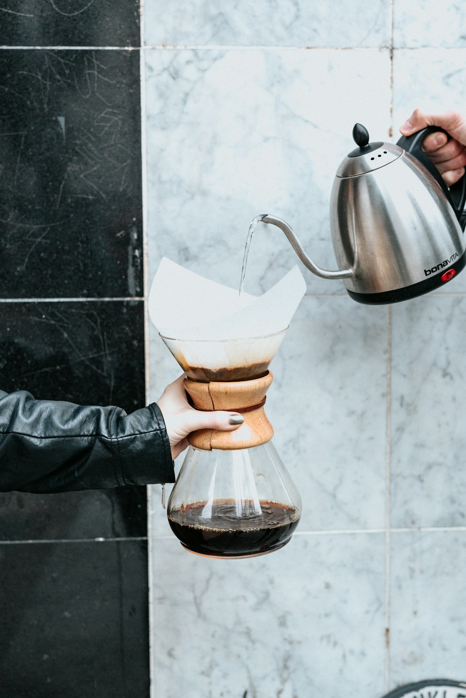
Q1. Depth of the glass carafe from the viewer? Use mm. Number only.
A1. 885

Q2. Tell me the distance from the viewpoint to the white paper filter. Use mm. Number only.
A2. 881

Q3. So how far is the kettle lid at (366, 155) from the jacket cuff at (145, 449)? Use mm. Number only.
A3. 388

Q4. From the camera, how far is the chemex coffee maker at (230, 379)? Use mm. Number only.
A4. 875

